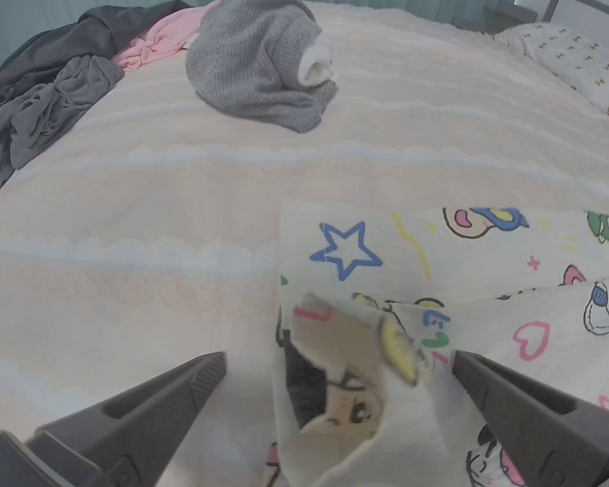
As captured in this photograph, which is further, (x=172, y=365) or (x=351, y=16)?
(x=351, y=16)

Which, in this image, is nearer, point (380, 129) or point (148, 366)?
point (148, 366)

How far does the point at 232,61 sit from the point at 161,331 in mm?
179

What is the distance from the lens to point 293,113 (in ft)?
0.543

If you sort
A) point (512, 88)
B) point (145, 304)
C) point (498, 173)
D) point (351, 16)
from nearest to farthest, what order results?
point (145, 304), point (498, 173), point (512, 88), point (351, 16)

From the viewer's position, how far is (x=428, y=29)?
20.77 inches

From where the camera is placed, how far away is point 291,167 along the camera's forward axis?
0.472 ft

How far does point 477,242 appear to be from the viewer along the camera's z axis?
97 millimetres

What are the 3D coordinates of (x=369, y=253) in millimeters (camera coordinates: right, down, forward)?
(27, 4, 100)

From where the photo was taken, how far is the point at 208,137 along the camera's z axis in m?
0.164

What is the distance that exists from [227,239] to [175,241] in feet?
0.091

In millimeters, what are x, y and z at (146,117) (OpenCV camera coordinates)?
(-148, -114, 189)

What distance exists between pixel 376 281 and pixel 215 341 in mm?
69

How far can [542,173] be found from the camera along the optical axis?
0.471 feet

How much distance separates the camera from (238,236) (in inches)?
4.63

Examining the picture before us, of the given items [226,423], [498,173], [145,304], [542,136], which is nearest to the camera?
[226,423]

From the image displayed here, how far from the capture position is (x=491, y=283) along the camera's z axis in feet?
0.292

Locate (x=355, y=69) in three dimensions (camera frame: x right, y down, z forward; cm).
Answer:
(5.4, -20.3, 23.9)

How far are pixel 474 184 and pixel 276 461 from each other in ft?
0.592

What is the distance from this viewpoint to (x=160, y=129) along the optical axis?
17.5 cm

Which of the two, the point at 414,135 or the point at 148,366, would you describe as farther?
the point at 414,135

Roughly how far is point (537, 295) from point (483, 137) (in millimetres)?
150

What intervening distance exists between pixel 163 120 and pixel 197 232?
0.449 feet
